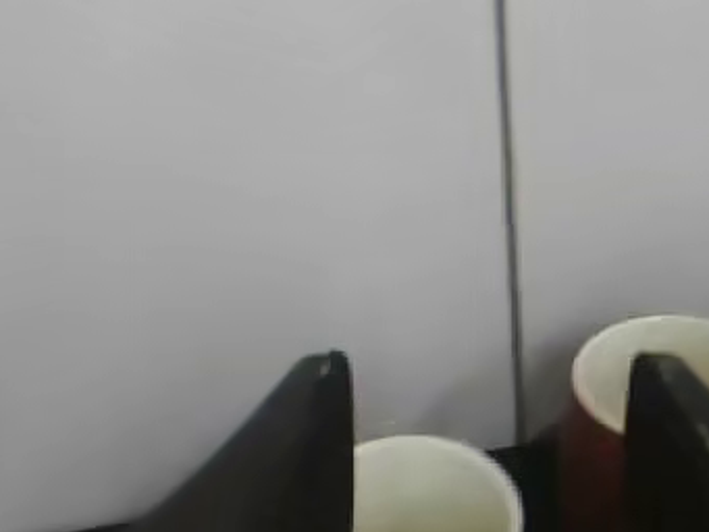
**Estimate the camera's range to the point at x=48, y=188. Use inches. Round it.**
approx. 16 in

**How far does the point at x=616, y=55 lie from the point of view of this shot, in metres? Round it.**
approx. 0.41 m

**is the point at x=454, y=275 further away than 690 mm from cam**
no

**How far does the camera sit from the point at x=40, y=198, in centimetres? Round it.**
approx. 42 cm

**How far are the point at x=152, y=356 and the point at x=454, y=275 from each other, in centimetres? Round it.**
approx. 13 cm

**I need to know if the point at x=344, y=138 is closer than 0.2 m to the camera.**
no

